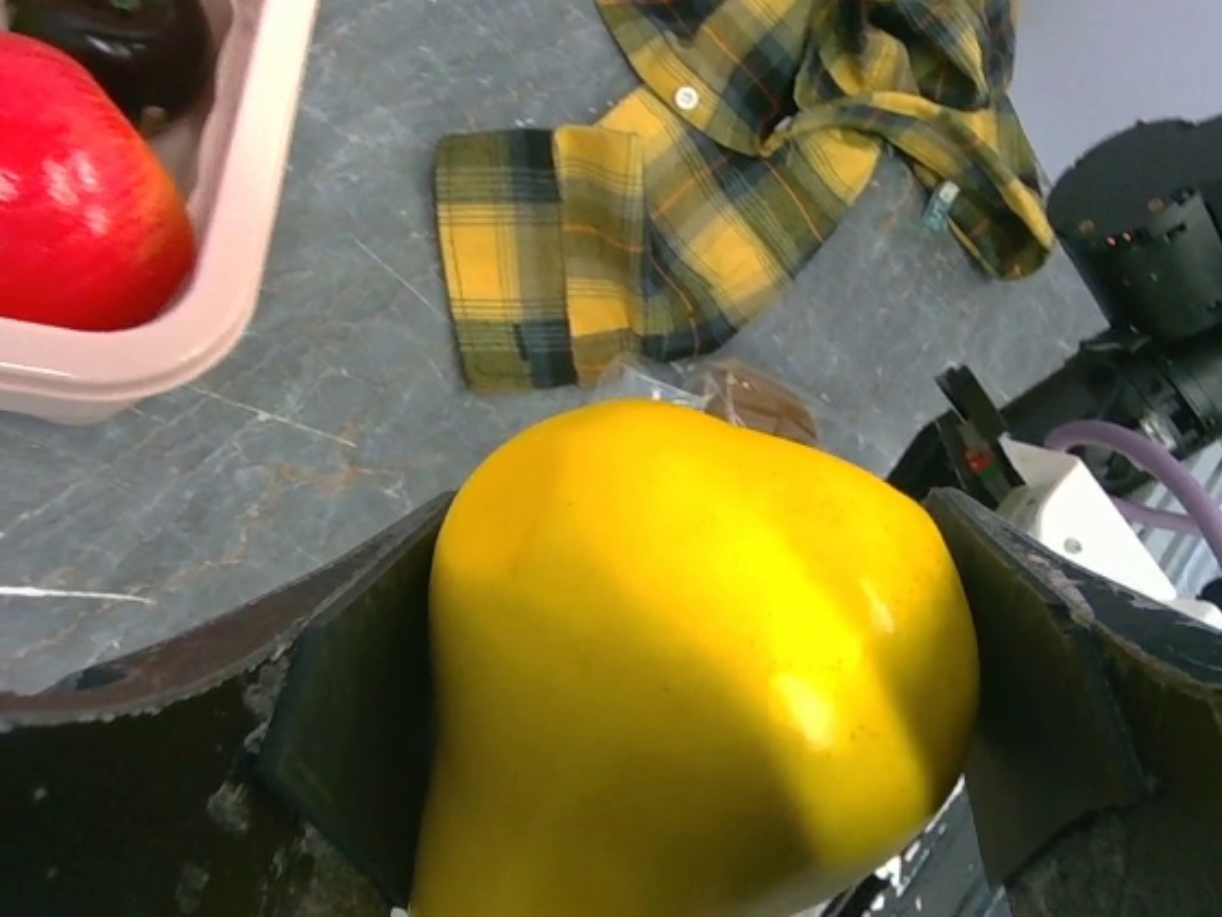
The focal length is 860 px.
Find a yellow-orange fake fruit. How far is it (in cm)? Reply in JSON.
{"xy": [688, 667], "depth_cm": 9.1}
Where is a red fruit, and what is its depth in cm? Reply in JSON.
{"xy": [77, 197], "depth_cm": 20.5}
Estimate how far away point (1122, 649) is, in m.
0.078
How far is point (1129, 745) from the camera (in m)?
0.074
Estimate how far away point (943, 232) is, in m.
0.620
